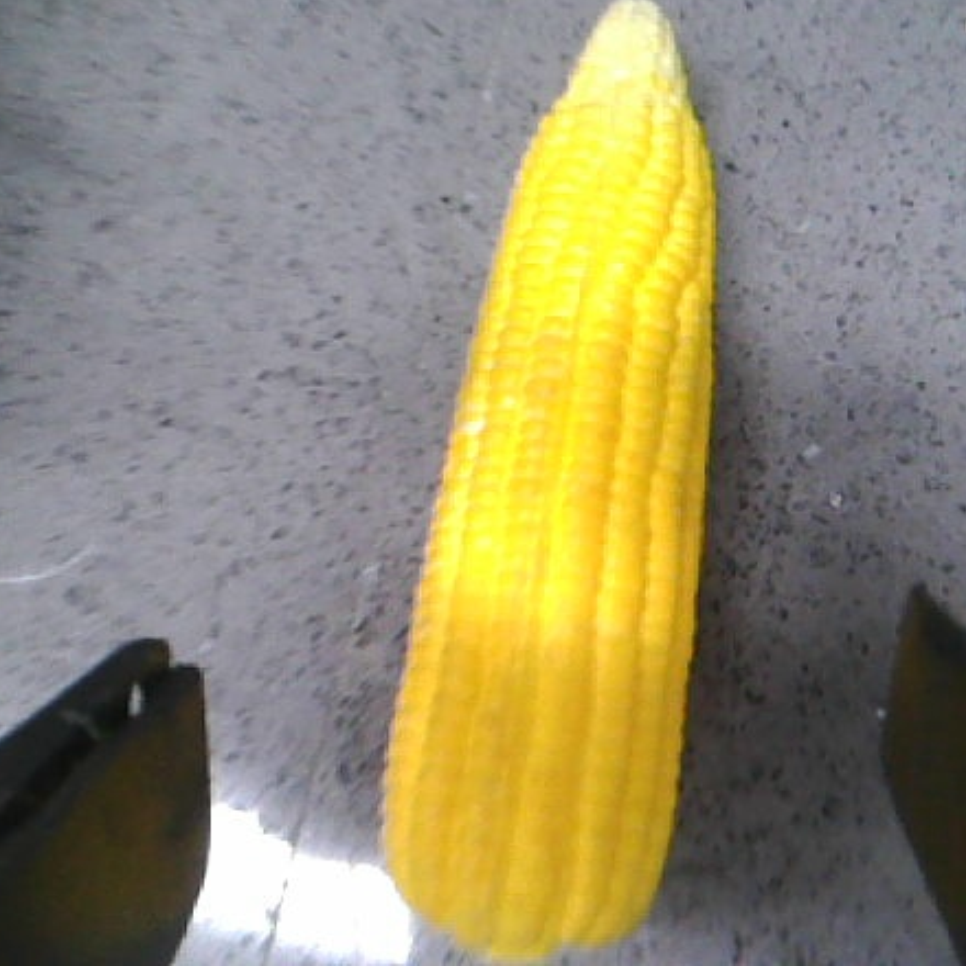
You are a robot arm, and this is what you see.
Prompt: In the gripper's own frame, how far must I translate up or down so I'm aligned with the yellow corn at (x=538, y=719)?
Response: down by 0.036m

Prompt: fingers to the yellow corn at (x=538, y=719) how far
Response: 0.059m

